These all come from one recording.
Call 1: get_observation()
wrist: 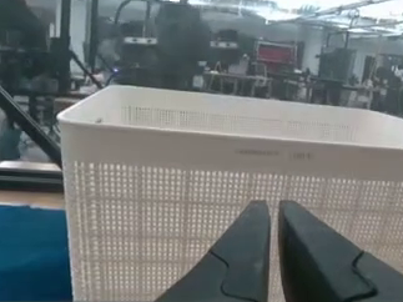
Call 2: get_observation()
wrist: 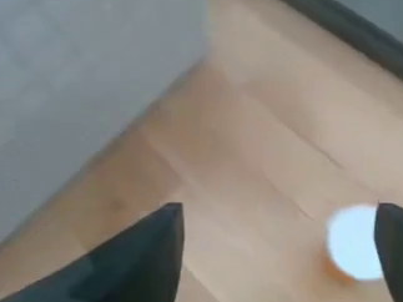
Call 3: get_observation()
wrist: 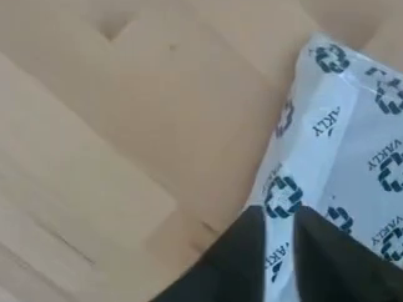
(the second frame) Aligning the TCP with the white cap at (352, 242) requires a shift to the right.
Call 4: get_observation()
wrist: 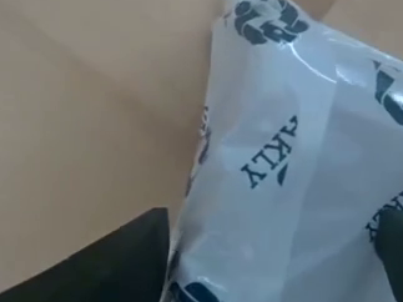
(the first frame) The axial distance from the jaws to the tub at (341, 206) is 163 mm.
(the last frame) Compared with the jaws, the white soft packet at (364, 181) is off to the right.
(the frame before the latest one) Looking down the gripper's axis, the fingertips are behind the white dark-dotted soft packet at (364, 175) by 110 mm.
